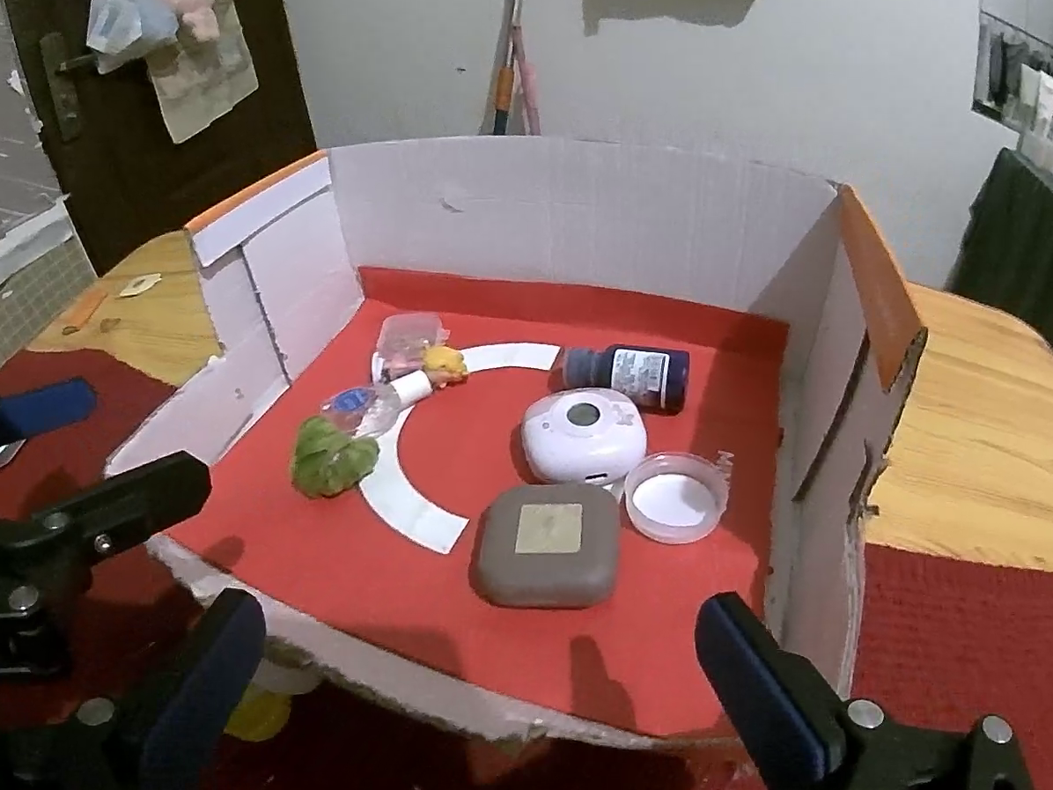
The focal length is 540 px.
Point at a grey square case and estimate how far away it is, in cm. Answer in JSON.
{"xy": [544, 545], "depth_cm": 18.0}
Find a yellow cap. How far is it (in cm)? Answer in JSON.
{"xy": [257, 714], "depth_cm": 15.8}
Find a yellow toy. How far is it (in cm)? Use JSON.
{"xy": [444, 361], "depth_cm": 26.5}
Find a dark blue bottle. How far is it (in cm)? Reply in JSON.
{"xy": [625, 373], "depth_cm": 23.4}
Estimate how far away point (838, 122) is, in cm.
81.4
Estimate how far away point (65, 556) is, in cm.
9.5
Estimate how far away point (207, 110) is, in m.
1.050
